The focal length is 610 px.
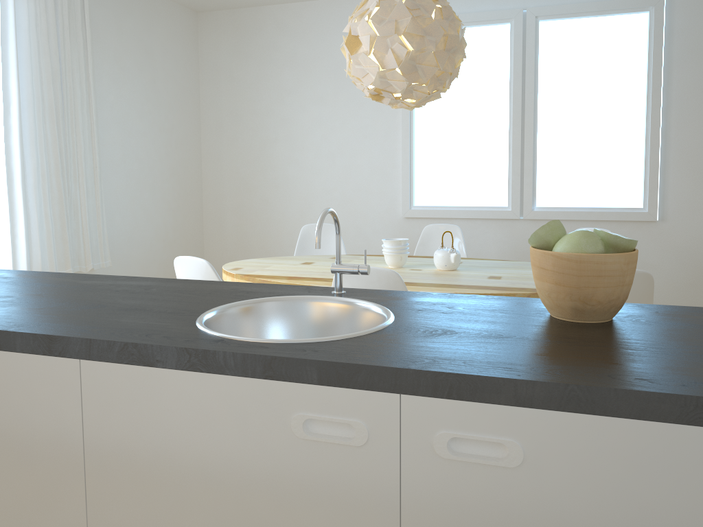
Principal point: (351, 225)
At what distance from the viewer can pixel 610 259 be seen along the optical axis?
113 cm

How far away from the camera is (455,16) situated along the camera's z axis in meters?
3.02

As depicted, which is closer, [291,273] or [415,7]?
[415,7]

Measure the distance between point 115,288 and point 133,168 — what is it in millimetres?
3280

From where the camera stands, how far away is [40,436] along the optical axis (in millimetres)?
1153

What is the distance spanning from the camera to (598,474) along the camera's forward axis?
84 cm

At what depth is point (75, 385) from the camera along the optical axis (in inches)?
44.0

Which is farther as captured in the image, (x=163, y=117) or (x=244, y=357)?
(x=163, y=117)

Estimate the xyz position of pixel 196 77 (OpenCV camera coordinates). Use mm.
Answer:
(-1389, -1316, 5427)

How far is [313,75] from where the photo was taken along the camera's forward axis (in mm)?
5141

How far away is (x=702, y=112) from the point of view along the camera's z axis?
4.26 m

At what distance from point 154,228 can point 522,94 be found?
308 cm

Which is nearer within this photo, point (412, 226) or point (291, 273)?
point (291, 273)

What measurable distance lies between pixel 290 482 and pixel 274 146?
4489 millimetres

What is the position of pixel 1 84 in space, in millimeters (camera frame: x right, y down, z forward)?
(-2090, -842, 3623)

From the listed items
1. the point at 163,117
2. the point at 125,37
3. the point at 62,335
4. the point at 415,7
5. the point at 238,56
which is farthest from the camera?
the point at 238,56

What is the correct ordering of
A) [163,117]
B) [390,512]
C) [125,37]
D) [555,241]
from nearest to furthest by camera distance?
1. [390,512]
2. [555,241]
3. [125,37]
4. [163,117]

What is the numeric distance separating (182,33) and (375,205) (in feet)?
7.30

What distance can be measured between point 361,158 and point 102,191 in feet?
6.64

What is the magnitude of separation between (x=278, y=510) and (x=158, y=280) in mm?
885

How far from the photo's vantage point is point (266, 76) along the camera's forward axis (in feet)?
17.3

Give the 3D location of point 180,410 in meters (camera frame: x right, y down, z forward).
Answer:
(-0.29, 0.32, 1.05)

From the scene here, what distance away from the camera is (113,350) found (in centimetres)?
108
